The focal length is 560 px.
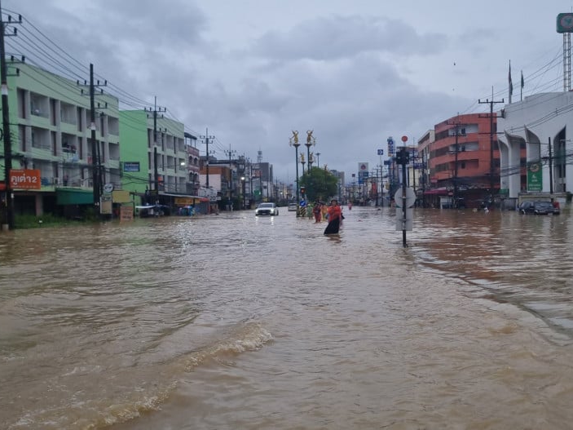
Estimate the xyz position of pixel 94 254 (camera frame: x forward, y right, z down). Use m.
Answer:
(17.81, -6.12, 1.28)

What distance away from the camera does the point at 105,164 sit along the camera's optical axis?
59.8 metres

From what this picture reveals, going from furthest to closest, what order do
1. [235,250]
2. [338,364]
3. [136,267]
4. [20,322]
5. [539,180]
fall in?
[539,180] → [235,250] → [136,267] → [20,322] → [338,364]

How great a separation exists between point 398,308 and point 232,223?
111 ft

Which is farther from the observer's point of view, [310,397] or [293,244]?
[293,244]

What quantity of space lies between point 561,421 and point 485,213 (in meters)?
55.8

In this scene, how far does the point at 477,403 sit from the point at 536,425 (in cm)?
53

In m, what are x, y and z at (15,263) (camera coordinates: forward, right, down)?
(15.60, -7.58, 1.35)

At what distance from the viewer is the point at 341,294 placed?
972 cm

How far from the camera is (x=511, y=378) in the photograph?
5078 millimetres

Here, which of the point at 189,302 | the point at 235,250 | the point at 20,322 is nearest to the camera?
the point at 20,322

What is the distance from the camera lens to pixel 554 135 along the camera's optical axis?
66.7m

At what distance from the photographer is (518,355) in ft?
18.8

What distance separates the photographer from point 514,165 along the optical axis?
7355 centimetres

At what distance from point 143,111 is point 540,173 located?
165ft

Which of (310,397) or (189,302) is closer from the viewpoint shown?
(310,397)

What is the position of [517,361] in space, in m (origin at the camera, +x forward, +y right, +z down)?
(5.56, 2.30, 1.45)

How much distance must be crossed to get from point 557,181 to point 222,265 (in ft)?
212

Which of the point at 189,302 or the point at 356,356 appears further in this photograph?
the point at 189,302

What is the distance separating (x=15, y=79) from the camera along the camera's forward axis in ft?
143

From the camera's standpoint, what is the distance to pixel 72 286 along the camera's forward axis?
11.1 metres

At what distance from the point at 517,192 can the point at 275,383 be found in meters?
74.4

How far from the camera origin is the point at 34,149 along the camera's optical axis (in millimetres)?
46048
